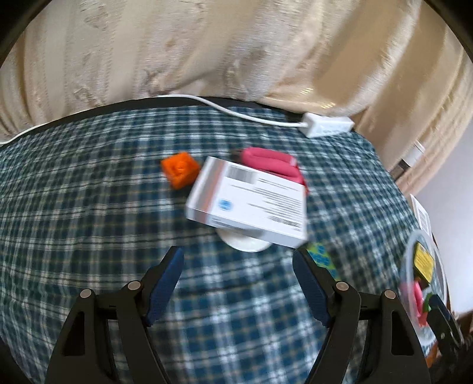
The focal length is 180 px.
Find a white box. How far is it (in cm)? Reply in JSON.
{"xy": [237, 198], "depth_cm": 15.3}
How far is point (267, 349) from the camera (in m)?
0.119
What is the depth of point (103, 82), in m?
0.228
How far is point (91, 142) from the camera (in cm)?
20.8
